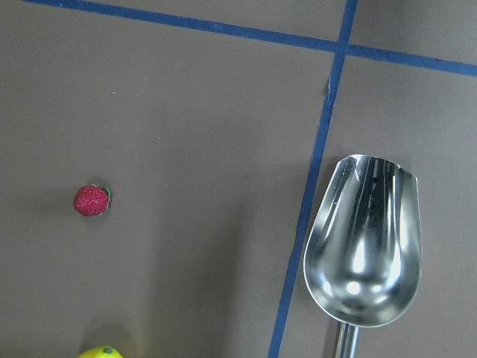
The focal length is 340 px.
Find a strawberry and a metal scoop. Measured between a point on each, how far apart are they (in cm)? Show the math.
Strawberry: pixel (92, 201), depth ≈ 33.3 cm
Metal scoop: pixel (361, 262), depth ≈ 30.8 cm
Gap in the image plane ≈ 25.7 cm
Depth gap = 33.3 - 30.8 = 2.5 cm
Straight-line distance = √(gap in the image plane² + depth gap²) = √(25.7² + 2.5²) = 25.8 cm
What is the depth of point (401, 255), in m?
0.303
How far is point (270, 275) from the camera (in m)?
0.341
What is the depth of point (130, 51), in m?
0.347
